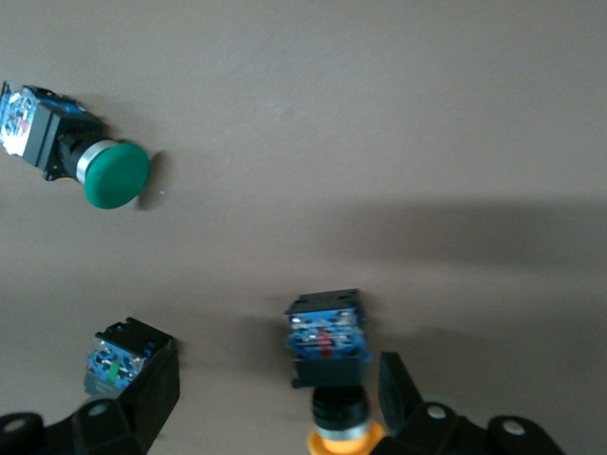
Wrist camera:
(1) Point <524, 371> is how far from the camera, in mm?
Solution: Looks like 179 mm.
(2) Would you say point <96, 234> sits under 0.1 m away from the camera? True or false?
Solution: false
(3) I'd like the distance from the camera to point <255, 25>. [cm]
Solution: Somewhere near 18.0 cm.
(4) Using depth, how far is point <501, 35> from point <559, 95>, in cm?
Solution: About 3.6 cm.
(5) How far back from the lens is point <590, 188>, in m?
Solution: It's 0.159 m away.
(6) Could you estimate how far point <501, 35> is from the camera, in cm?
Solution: Somewhere near 15.7 cm.
